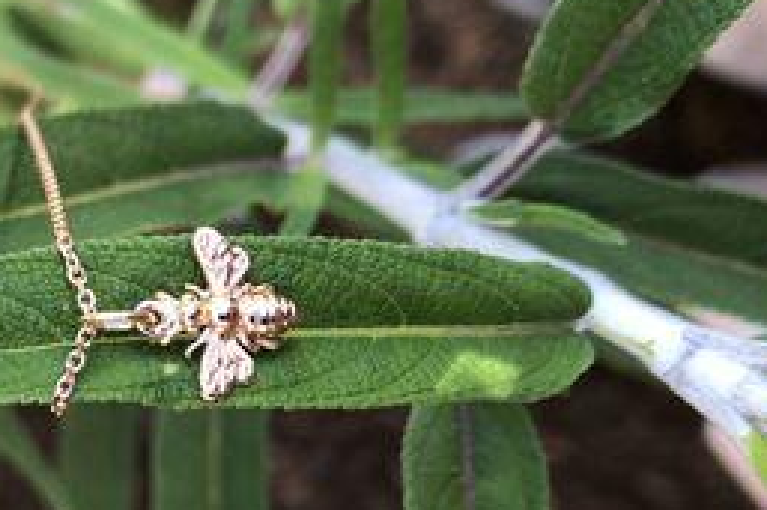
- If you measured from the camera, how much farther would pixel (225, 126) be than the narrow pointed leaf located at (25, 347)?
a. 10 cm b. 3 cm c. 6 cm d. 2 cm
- c
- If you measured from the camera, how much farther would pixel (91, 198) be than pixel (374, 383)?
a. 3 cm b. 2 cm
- a
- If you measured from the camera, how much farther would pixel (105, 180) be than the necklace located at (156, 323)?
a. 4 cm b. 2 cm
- a
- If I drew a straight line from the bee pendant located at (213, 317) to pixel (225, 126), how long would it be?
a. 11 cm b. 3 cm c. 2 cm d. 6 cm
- d
